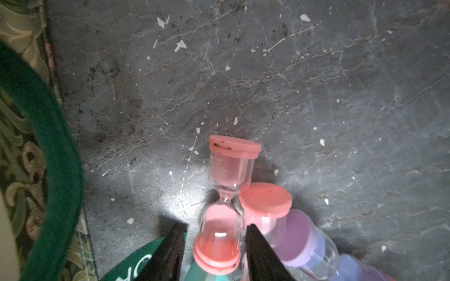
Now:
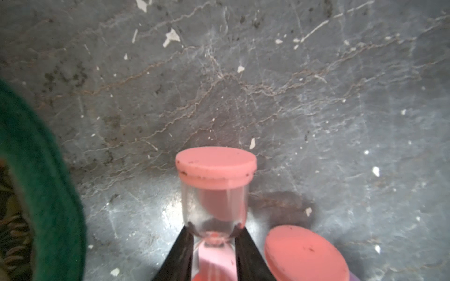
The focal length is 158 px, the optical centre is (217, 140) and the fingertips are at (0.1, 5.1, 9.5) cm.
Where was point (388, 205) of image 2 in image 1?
[332, 168]
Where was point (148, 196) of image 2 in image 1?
[159, 159]
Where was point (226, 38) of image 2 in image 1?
[218, 47]
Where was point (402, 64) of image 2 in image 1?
[334, 68]
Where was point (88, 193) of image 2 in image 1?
[114, 157]
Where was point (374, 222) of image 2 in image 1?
[323, 180]
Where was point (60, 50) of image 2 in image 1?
[102, 51]
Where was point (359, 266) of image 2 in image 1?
[314, 215]
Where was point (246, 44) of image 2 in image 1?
[231, 51]
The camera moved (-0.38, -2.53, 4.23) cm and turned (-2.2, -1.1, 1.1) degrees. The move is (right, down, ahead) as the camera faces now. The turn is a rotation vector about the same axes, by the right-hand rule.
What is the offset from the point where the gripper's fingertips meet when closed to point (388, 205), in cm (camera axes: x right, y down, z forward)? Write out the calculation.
In image 1: (332, 168)
Lens distortion: small
With the camera's turn undone = (332, 168) rotated by (2.2, 1.1, -1.1) degrees = (336, 160)
Parallax in x = 336 - 388 = -52 px
Pixels from centre = 336 - 217 = 119 px
Depth = (focal length * move right - pixels from centre * move ahead) / parallax = (158 * (-0.38) - 119 * 4.23) / (-52) = (-60.04 - 503.37) / (-52) = -563.41 / (-52) = 10.8 cm
Right of the camera: about 11.7 cm
Down from the camera: about 4.2 cm
From the fingertips = (right, down, depth) - fingertips = (11.7, 4.2, 10.8) - (0.1, 5.1, 9.5) = (11.6, -0.9, 1.3) cm
Would the fingertips close on that exact spot? no
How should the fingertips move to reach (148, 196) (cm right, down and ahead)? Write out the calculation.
In image 1: (159, 159)
Lens distortion: small
With the camera's turn undone = (159, 159) rotated by (2.2, 1.1, -1.1) degrees = (163, 154)
Parallax in y = 154 - 196 = -42 px
Pixels from centre = 154 - 140 = 14 px
Depth = (focal length * move down - pixels from centre * move ahead) / parallax = (158 * (-2.53) - 14 * 4.23) / (-42) = (-399.74 - 59.22) / (-42) = -458.96 / (-42) = 10.9 cm
Right of the camera: about -4.8 cm
Down from the camera: about 3.6 cm
From the fingertips = (right, down, depth) - fingertips = (-4.8, 3.6, 10.9) - (0.1, 5.1, 9.5) = (-4.9, -1.5, 1.4) cm
Would the fingertips close on that exact spot? no
